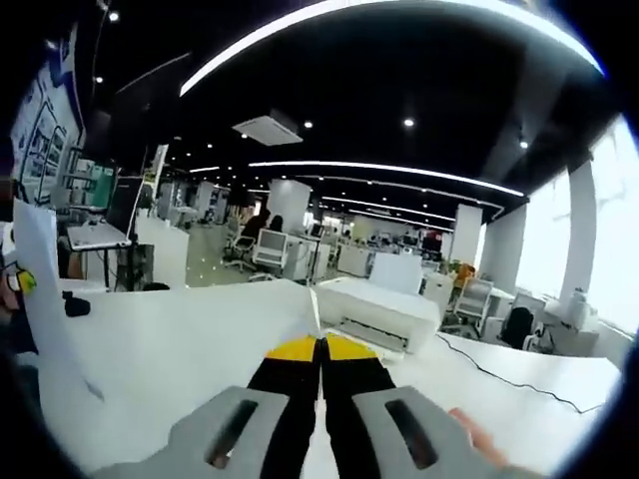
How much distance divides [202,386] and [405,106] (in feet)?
10.324

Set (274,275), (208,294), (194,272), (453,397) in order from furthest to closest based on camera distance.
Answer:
(274,275) → (194,272) → (208,294) → (453,397)

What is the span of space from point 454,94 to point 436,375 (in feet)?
9.003

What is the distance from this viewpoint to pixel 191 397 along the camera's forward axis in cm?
23.7

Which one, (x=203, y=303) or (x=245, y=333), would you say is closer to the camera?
(x=245, y=333)

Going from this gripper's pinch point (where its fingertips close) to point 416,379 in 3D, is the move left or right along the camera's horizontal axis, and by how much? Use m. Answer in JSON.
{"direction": "right", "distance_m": 0.246}

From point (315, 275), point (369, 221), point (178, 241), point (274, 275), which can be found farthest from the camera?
point (369, 221)

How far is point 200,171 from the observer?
460.6cm

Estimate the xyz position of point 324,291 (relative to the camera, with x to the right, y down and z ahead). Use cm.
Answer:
(1.6, 16.8, 69.6)

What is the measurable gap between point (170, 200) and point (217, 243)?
6.889 ft

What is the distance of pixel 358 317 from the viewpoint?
680 millimetres

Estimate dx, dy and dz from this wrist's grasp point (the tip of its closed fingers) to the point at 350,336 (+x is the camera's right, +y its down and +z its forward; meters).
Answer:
(0.086, 0.244, 0.485)

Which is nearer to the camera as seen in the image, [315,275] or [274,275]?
[274,275]

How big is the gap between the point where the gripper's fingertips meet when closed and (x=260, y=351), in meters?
0.430

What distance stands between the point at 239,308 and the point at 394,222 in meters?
4.734

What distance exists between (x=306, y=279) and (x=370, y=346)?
347.1 cm

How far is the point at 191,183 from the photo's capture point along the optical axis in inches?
181.65

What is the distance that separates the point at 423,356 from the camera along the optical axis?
55.4 centimetres

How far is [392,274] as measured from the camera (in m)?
0.873

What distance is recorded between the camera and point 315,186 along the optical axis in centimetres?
505.3

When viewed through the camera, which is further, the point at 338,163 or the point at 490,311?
the point at 338,163

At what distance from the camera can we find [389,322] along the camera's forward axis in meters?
0.614

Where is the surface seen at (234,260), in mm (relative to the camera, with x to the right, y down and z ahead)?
(-1677, 366, 3849)

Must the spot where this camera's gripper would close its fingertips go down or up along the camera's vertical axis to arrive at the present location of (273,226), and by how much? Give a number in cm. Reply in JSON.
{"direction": "up", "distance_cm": 31.4}

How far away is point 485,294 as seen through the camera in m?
2.181

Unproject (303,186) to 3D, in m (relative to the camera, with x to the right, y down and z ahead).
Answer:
(-0.421, -1.377, 5.022)

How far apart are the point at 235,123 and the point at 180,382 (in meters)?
3.713
